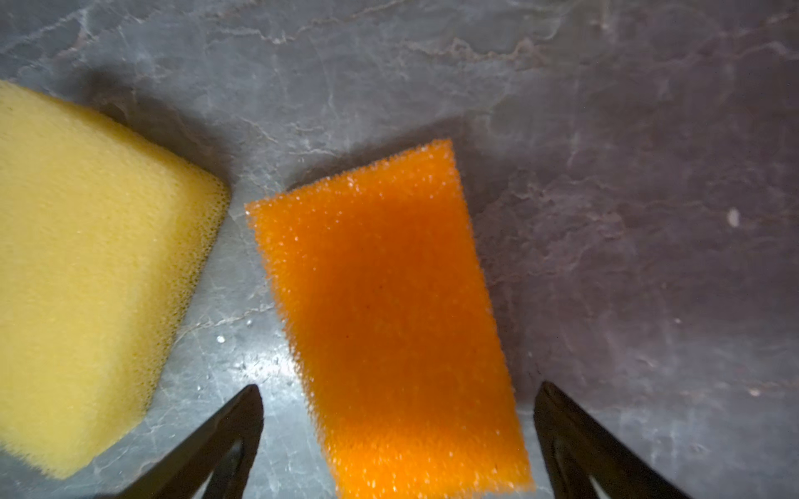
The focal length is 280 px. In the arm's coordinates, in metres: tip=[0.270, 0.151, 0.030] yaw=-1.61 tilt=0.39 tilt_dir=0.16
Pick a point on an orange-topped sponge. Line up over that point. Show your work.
Orange-topped sponge: pixel (384, 310)
Spot straight below the gripper: (397, 394)
Gap right in the picture ≈ -0.004 m
Gap up in the picture ≈ 0.029 m
Picture right, in the arm's axes = (cos(yaw), sin(yaw)) = (cos(-1.61), sin(-1.61)) = (-0.039, -0.999)
Picture up, in the arm's axes = (-sin(yaw), cos(yaw)) = (0.999, -0.039)
Move = gap right × picture right + gap up × picture up = -0.004 × (-0.039, -0.999) + 0.029 × (0.999, -0.039) = (0.029, 0.003) m
Goal = tip + move = (0.270, 0.151) + (0.029, 0.003) = (0.299, 0.154) m
Distance to move = √(0.029² + 0.003²) = 0.029 m
Lined up before moving (within 0.02 m)? 0.029 ≥ 0.02, so no
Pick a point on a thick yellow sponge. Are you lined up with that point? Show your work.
Thick yellow sponge: pixel (94, 268)
Spot straight below the gripper: (397, 394)
Gap right in the picture ≈ -0.097 m
Gap up in the picture ≈ 0.042 m
Picture right, in the arm's axes = (cos(yaw), sin(yaw)) = (cos(-1.61), sin(-1.61)) = (-0.039, -0.999)
Picture up, in the arm's axes = (-sin(yaw), cos(yaw)) = (0.999, -0.039)
Move = gap right × picture right + gap up × picture up = -0.097 × (-0.039, -0.999) + 0.042 × (0.999, -0.039) = (0.046, 0.095) m
Goal = tip + move = (0.270, 0.151) + (0.046, 0.095) = (0.316, 0.246) m
Distance to move = √(0.046² + 0.095²) = 0.106 m
Lined up (within 0.02 m)? 0.106 ≥ 0.02, so no
